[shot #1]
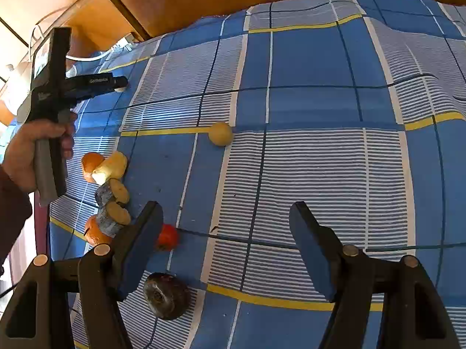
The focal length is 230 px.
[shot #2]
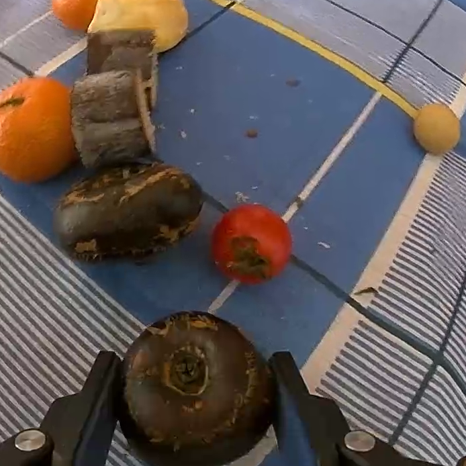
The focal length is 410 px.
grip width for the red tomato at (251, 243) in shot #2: 2.5cm
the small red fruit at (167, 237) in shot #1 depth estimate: 18.5cm
